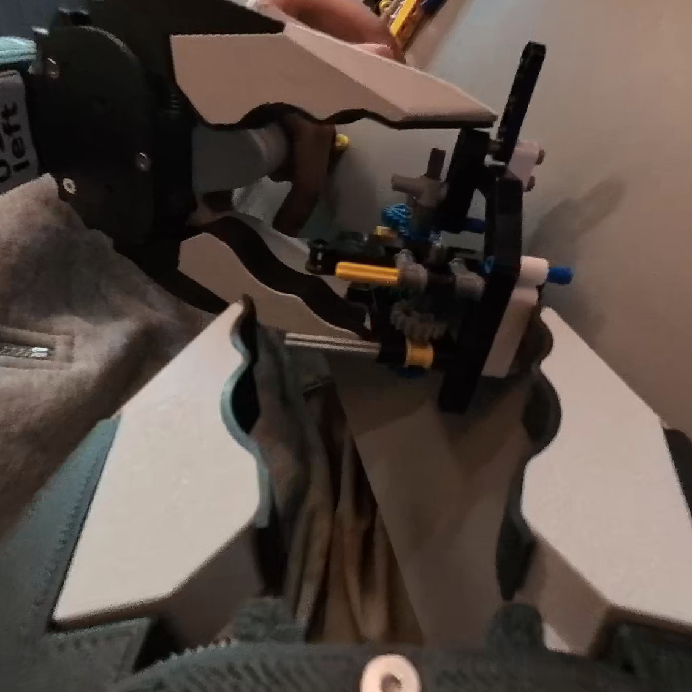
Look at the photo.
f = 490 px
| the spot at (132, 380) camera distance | 25.0 centimetres |
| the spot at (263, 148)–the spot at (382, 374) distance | 10.4 centimetres |
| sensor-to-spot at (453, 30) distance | 21.1 centimetres |
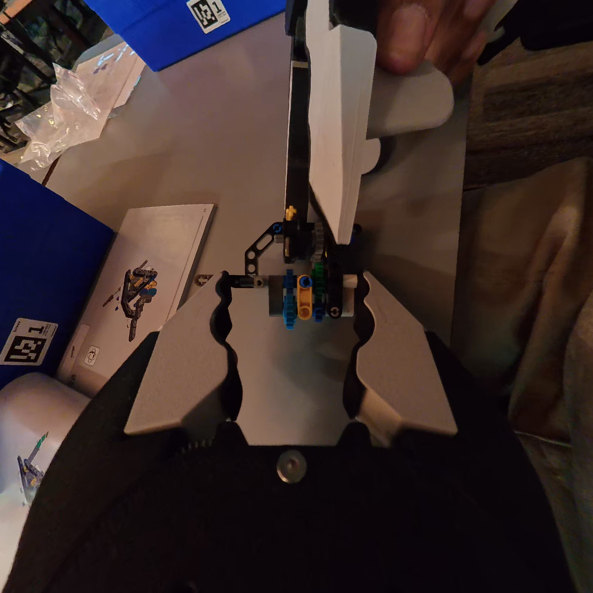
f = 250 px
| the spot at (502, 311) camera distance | 16.6 centimetres |
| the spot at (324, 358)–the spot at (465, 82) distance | 20.4 centimetres |
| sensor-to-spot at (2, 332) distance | 20.7 centimetres |
